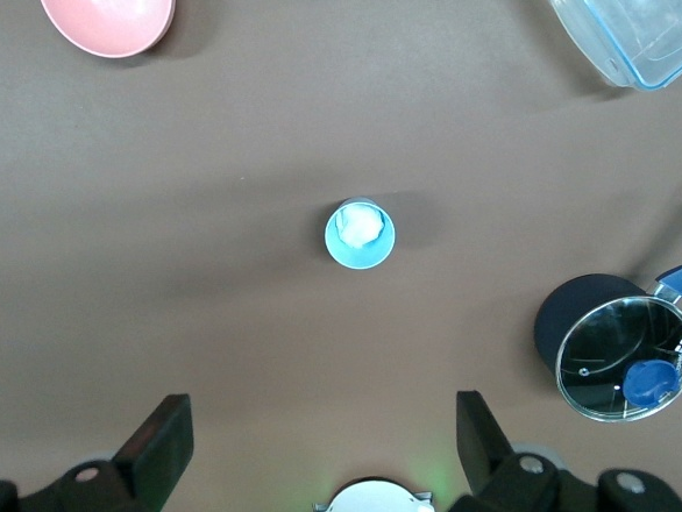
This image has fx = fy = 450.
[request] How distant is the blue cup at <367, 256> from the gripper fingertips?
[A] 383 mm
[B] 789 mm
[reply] A
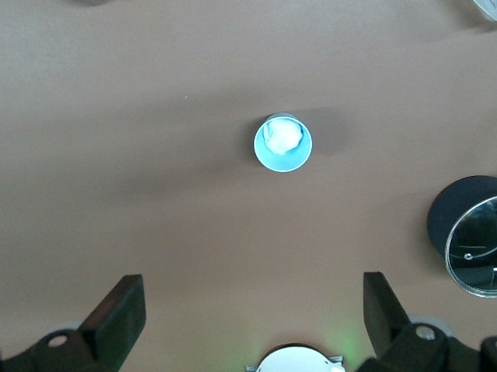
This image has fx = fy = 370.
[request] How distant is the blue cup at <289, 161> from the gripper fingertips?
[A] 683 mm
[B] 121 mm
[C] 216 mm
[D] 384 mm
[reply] D
